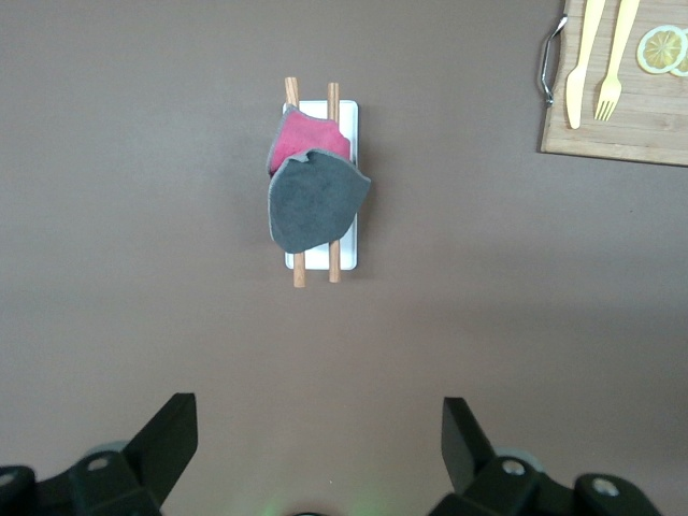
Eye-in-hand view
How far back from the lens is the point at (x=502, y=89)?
577 mm
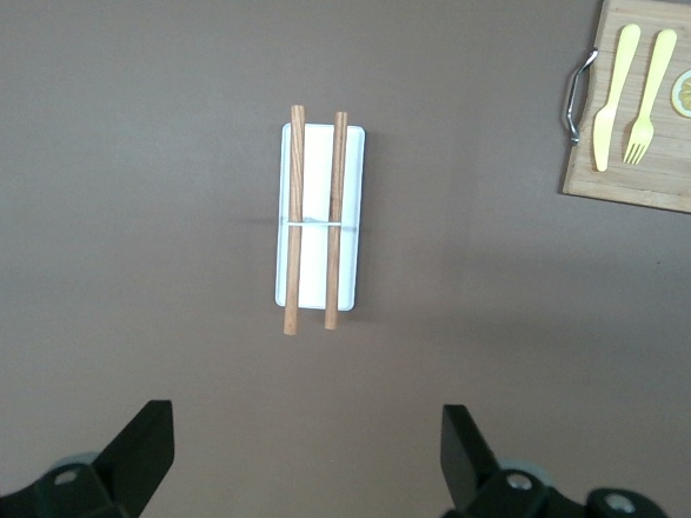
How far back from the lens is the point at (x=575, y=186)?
579 mm
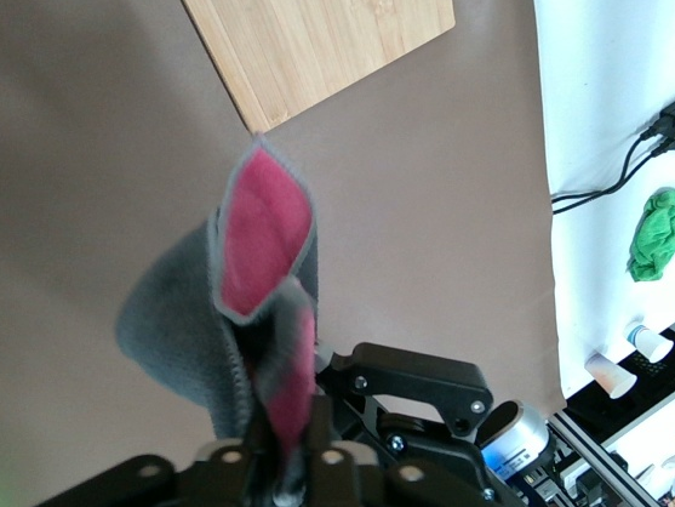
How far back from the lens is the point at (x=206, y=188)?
471 mm
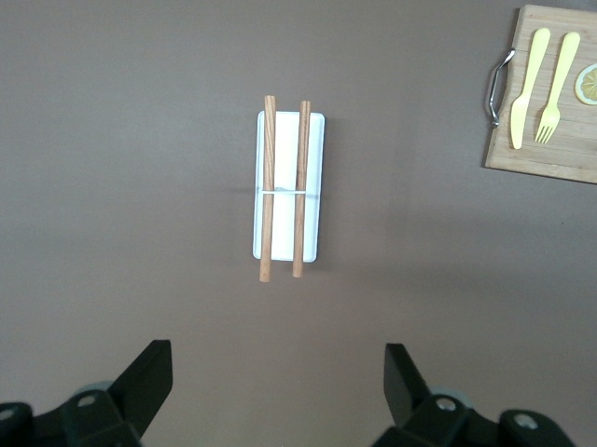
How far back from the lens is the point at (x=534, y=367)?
618 mm
